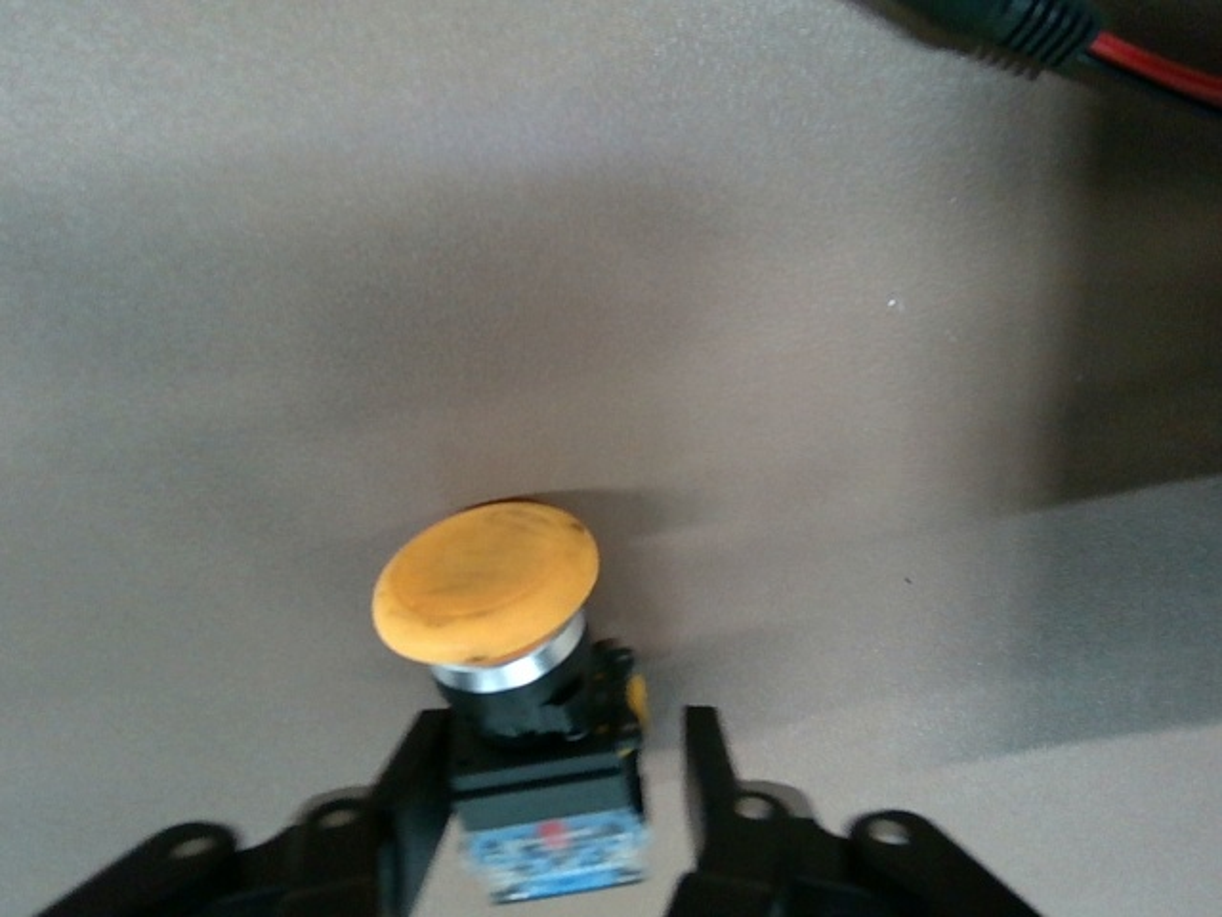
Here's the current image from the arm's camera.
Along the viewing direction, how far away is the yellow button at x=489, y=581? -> Roughly 12.4 cm
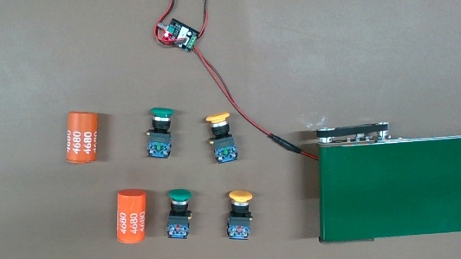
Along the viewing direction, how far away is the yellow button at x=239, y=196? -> Roughly 55.4 cm
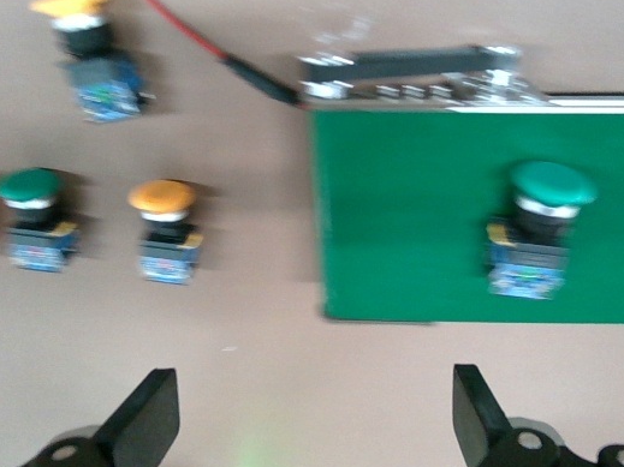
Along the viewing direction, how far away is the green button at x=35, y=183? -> Roughly 34.5 cm
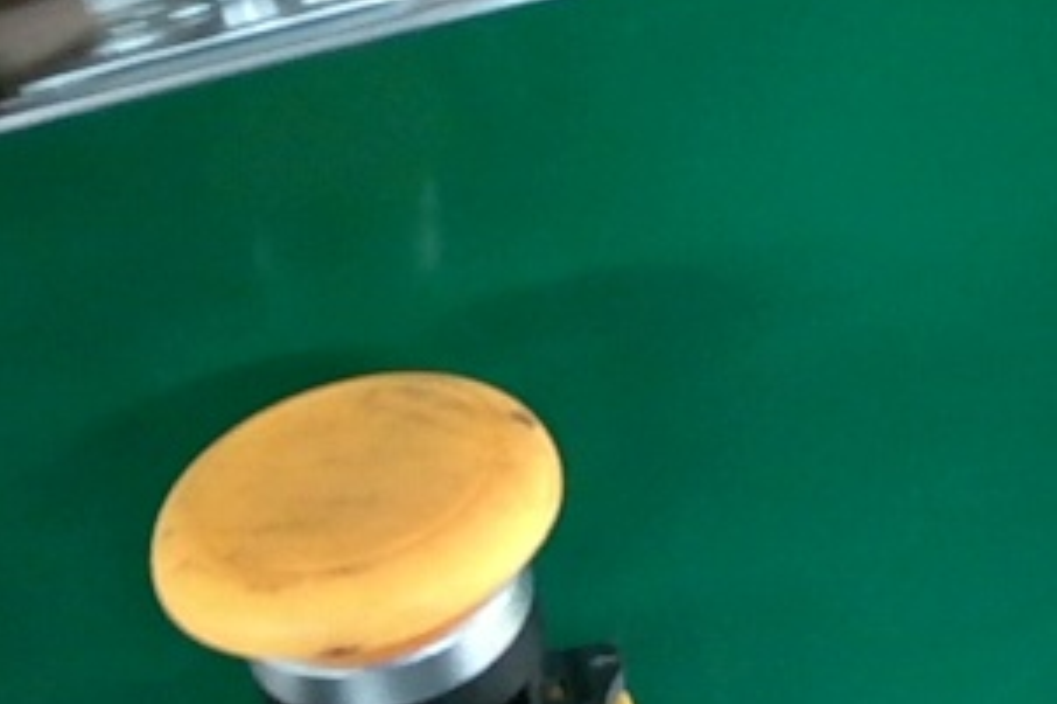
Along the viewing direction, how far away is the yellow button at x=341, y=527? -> Roughly 12.9 cm
